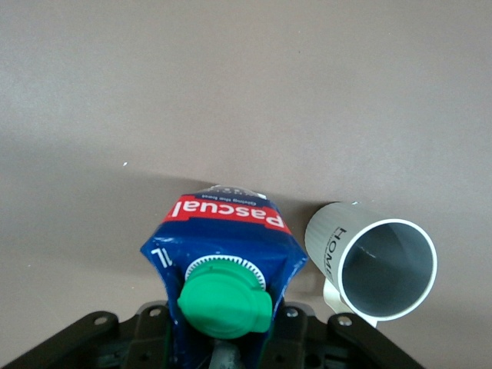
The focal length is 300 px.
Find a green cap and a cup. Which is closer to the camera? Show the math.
Green cap: pixel (223, 301), depth ≈ 11.1 cm
Cup: pixel (377, 259), depth ≈ 29.2 cm
Comparison: 11.1 < 29.2
Closer to the camera: green cap
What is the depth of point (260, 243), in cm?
12.0
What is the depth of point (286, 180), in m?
0.307
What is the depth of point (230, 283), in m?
0.110
